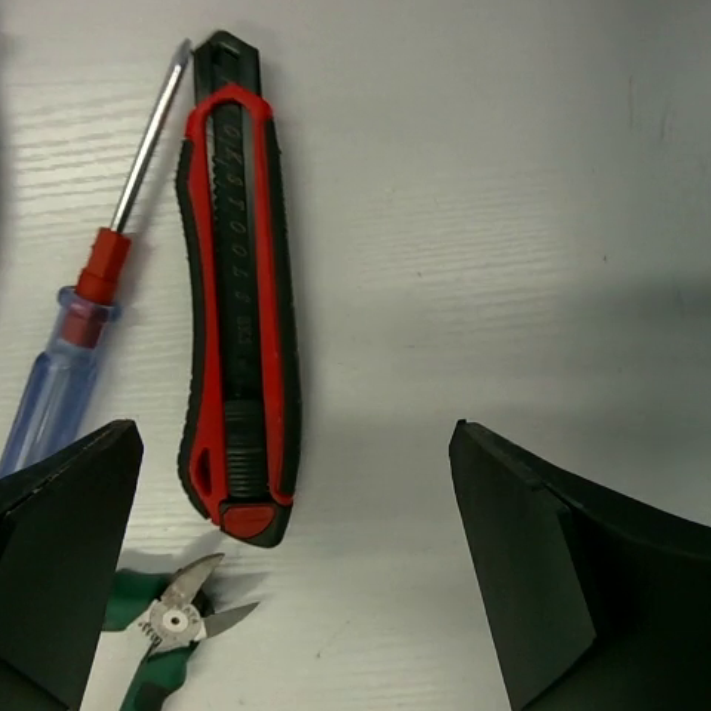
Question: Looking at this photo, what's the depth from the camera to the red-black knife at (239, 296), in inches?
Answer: 7.0in

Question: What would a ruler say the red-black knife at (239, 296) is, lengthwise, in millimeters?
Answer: 156mm

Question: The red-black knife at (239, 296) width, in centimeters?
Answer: 3.1cm

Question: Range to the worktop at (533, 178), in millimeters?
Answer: 182mm

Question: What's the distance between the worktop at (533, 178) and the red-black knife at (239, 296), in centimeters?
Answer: 10.0cm

